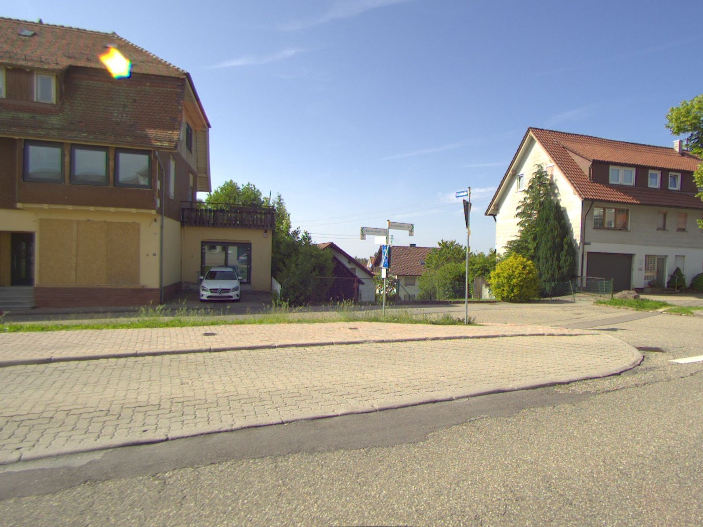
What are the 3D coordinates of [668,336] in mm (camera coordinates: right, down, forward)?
(7473, 1652, 9754)

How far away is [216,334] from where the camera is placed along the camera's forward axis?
24.9 ft

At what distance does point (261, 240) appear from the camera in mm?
25809

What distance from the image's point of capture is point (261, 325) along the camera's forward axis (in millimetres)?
8750

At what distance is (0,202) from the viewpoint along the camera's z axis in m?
18.5

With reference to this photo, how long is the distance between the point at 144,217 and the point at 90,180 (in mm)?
2419

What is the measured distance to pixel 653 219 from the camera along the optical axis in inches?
1083

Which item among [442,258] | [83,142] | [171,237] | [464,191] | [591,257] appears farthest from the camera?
[442,258]

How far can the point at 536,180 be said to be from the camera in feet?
93.9

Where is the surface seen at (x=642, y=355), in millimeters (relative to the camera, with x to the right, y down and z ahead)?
(5248, 1602, 7501)

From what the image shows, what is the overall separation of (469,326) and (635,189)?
2380 cm

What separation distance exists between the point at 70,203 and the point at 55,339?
46.1 feet

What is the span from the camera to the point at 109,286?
1936 centimetres

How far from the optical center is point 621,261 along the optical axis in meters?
27.3

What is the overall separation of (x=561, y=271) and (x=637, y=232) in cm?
618

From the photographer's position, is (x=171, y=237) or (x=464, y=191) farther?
(x=171, y=237)

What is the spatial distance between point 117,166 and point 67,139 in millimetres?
2011

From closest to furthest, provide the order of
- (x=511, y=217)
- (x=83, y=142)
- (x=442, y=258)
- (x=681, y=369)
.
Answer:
(x=681, y=369) → (x=83, y=142) → (x=511, y=217) → (x=442, y=258)

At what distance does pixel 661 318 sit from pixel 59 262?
23506 mm

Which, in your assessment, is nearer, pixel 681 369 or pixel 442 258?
pixel 681 369

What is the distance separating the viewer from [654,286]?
27.2 meters

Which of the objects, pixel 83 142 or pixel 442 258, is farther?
pixel 442 258

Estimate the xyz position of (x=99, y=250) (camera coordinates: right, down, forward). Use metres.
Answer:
(-10.85, -0.54, 19.36)
